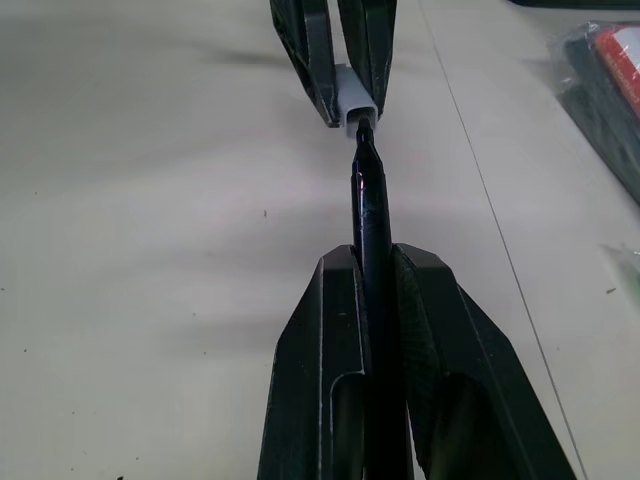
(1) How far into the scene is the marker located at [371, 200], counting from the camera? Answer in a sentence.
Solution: It's 9.8 cm away.
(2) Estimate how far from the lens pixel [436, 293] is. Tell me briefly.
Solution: Around 7.0 cm.
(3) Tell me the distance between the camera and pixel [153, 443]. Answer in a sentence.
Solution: I'd estimate 14.7 cm.
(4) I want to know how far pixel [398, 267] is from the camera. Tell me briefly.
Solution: Roughly 8.6 cm.
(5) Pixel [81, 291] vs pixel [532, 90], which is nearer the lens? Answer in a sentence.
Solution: Pretty sure it's pixel [81, 291].
